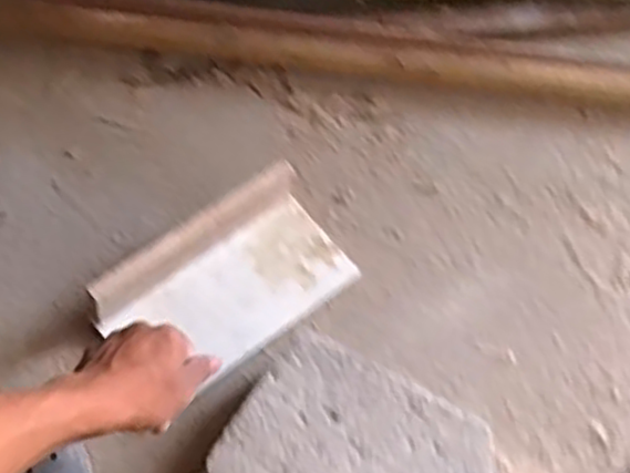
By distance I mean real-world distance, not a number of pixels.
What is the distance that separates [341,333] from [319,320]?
2.8cm

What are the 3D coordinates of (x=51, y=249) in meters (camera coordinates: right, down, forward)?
(-0.301, 0.015, 0.892)

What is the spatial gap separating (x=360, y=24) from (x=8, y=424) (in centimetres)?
77.5

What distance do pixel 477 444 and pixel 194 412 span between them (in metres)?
0.28

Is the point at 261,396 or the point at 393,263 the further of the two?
the point at 393,263

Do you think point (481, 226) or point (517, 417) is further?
point (481, 226)

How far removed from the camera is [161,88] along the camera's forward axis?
39.83 inches

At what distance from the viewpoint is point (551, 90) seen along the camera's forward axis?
3.482 ft

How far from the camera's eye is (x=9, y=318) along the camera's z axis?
852mm

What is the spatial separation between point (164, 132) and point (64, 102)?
0.13 meters

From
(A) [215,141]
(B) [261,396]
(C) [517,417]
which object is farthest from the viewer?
(A) [215,141]

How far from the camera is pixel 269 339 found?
2.820 ft

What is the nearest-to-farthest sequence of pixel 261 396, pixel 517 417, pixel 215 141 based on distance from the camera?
pixel 261 396 → pixel 517 417 → pixel 215 141

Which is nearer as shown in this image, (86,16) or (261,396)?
(261,396)

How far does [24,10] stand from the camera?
998mm

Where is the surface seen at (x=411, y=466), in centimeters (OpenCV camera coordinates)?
(8.7, 21.2, 75.7)

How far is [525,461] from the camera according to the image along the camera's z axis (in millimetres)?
855

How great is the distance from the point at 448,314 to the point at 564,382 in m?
0.14

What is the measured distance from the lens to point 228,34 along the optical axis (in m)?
1.05

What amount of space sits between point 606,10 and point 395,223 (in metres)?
0.43

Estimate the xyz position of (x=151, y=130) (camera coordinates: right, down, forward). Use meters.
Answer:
(-0.203, -0.132, 0.984)

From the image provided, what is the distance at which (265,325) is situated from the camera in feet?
2.84

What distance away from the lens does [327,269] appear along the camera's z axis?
0.91 metres
